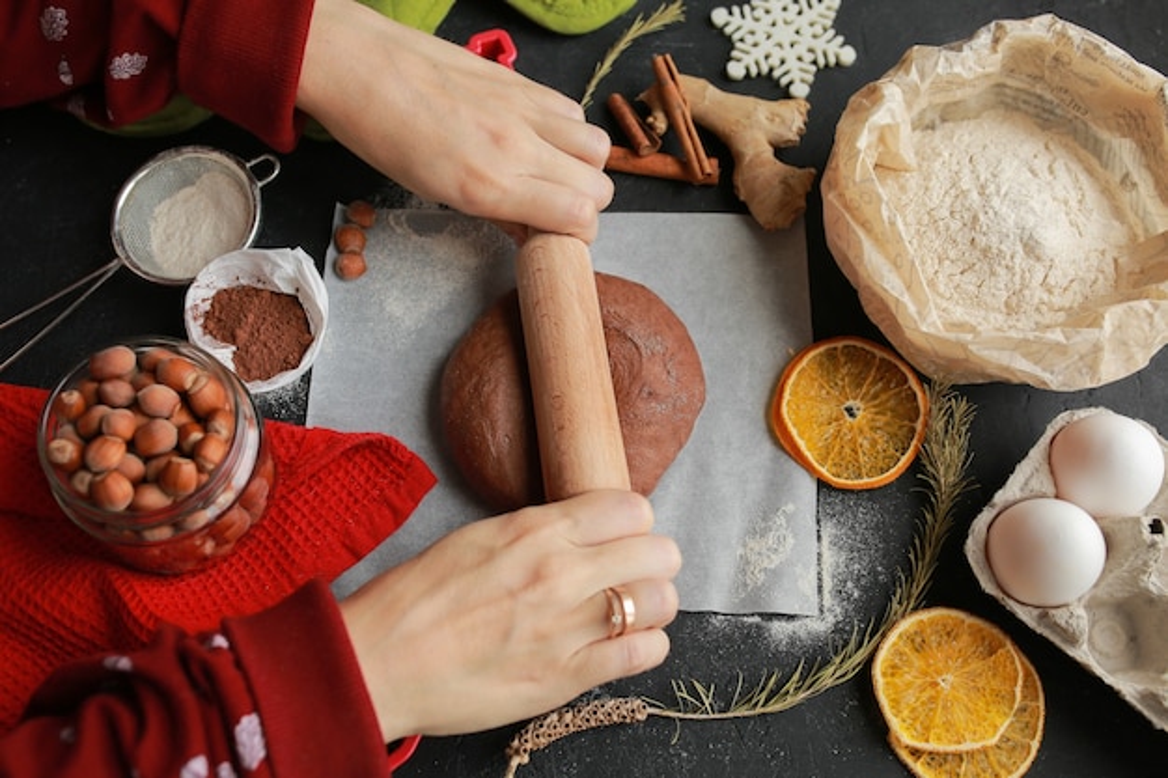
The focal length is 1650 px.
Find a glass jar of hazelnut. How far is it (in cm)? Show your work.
Pixel: (157, 454)
Endpoints: (77, 368), (237, 540)
Span in the image = √((237 - 77)² + (540 - 368)²) = 235 px
True span ≈ 8.4 cm
Depth = focal length × true span / span in the image = 1650 × 8.4 / 235 = 59.0 cm
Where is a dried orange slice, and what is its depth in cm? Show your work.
Pixel: (849, 413)
Endpoints: (782, 374), (917, 452)
Span in the image = √((917 - 782)² + (452 - 374)²) = 156 px
True span ≈ 6.6 cm
Depth = focal length × true span / span in the image = 1650 × 6.6 / 156 = 69.8 cm
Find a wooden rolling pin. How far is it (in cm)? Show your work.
Pixel: (570, 368)
Endpoints: (547, 234), (588, 489)
Span in the image = √((588 - 547)² + (489 - 234)²) = 258 px
True span ≈ 10.3 cm
Depth = focal length × true span / span in the image = 1650 × 10.3 / 258 = 65.9 cm
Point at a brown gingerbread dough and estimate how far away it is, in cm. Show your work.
Pixel: (508, 394)
Endpoints: (444, 426), (700, 359)
Span in the image = √((700 - 444)² + (426 - 359)²) = 265 px
True span ≈ 11.1 cm
Depth = focal length × true span / span in the image = 1650 × 11.1 / 265 = 69.1 cm
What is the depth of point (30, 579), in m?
0.63
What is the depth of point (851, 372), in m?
0.71
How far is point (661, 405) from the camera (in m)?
0.69
